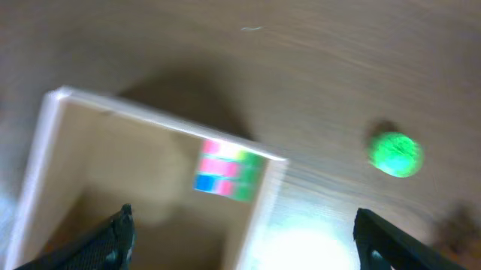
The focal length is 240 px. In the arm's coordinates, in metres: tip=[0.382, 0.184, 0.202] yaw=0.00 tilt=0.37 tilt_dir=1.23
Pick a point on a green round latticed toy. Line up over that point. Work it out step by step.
Green round latticed toy: at (396, 157)
Spot straight below the gripper: (219, 156)
Error right in the image: about 0.225 m
Error up in the image: about -0.011 m
Image right, in the arm's axes = (cos(yaw), sin(yaw)) = (cos(0.00), sin(0.00)) = (1.000, 0.000)
Image up, in the arm's axes = (-sin(yaw), cos(yaw)) = (0.000, 1.000)
Move = error right * image right + error up * image up = 0.225 * (1.000, 0.000) + (-0.011) * (0.000, 1.000) = (0.225, -0.011) m
Goal = tip + move = (0.382, 0.184) + (0.225, -0.011) = (0.607, 0.173) m
Distance to move = sqrt(0.225^2 + (-0.011)^2) = 0.225 m
Lined up already (within 0.02 m)? 0.225 >= 0.02, so no
